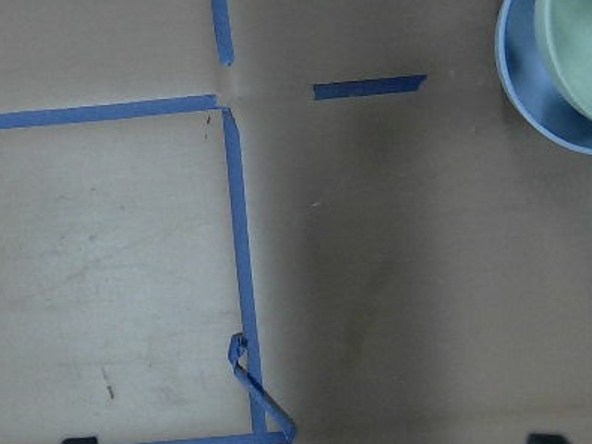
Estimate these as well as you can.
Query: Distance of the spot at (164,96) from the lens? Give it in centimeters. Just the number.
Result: 44.9
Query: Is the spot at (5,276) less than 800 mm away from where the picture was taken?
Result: Yes.
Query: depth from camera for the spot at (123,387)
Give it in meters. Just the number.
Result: 0.488
